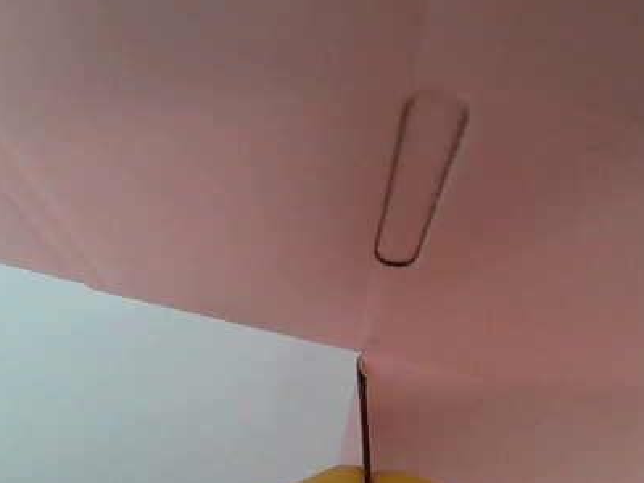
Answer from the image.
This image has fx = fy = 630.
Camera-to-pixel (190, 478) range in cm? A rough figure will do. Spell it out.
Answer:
twenty-one centimetres
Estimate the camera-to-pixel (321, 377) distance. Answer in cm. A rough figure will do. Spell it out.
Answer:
twenty-one centimetres
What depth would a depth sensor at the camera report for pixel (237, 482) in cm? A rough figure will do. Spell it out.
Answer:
twenty centimetres
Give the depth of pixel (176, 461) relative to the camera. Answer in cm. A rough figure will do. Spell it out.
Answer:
twenty-one centimetres
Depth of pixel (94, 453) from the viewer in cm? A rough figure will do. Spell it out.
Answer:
twenty-one centimetres
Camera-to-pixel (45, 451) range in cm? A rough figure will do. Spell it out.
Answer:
twenty-two centimetres
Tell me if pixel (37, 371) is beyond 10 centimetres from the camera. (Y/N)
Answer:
Y
